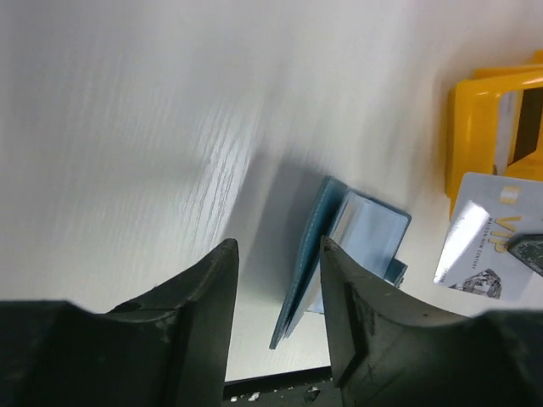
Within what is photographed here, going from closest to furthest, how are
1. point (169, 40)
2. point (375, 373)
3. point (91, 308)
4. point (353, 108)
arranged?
point (375, 373)
point (169, 40)
point (91, 308)
point (353, 108)

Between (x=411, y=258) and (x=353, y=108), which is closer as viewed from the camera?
(x=353, y=108)

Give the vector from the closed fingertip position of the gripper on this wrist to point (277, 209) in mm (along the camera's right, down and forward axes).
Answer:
(0, -16, 71)

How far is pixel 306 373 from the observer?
29.1cm

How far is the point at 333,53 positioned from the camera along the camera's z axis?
206 millimetres

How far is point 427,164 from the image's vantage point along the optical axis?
0.932 ft

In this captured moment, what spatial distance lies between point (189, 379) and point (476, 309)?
0.46 metres

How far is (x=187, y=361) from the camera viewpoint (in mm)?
75

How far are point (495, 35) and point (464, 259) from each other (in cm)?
19.9

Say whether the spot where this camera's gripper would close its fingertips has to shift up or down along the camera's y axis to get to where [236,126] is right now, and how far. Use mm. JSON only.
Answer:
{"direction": "up", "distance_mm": 63}

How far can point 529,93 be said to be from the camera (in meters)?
0.31

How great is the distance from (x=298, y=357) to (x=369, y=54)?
24.1 centimetres

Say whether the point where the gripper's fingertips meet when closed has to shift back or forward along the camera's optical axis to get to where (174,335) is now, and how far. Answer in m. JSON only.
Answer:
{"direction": "back", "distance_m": 0.084}

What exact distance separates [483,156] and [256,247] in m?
0.19

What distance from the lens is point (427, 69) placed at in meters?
0.25

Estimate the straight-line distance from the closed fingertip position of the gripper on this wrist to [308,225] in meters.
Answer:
0.09

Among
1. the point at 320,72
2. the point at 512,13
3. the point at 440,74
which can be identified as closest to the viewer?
the point at 320,72

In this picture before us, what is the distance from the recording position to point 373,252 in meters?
0.27

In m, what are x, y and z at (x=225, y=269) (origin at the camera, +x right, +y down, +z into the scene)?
(-0.018, 0.024, 0.121)

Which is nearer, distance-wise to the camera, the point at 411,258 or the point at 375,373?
the point at 375,373

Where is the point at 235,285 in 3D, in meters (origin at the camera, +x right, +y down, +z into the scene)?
(-0.018, 0.036, 0.148)

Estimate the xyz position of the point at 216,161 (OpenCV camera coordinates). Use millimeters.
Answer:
(-34, -24, 190)

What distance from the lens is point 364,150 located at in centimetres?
24.3

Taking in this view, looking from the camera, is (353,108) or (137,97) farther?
(353,108)

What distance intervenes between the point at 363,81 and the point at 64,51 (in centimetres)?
17.3

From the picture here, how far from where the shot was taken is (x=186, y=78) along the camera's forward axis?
16.8 centimetres

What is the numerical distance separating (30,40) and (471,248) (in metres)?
0.26
